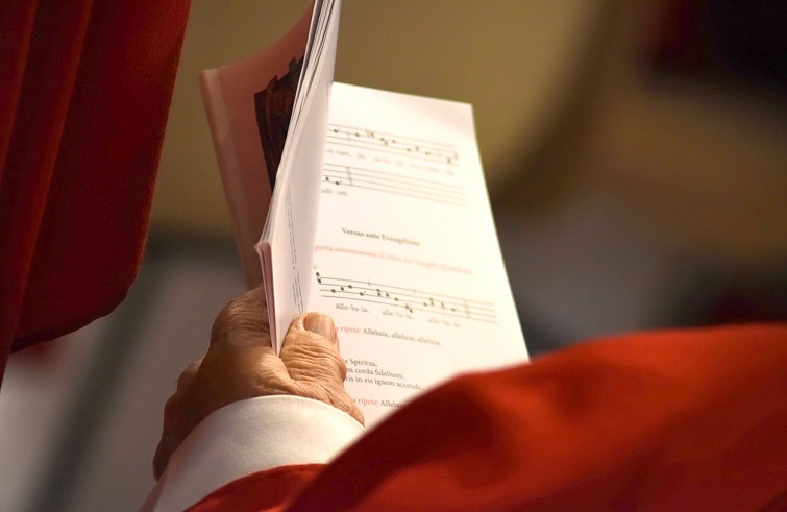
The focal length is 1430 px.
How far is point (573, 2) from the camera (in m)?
1.069
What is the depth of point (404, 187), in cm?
84.1
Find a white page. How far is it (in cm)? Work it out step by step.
Position in the image: (408, 249)
Edges: (389, 93), (426, 387)
Size in the image = sqrt((426 - 389)^2 + (387 - 93)^2) = 296 px
Physical size ≈ 16.5 cm
Depth = focal length * physical size / size in the image = 1430 * 16.5 / 296 = 79.7 cm
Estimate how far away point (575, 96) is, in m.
1.051
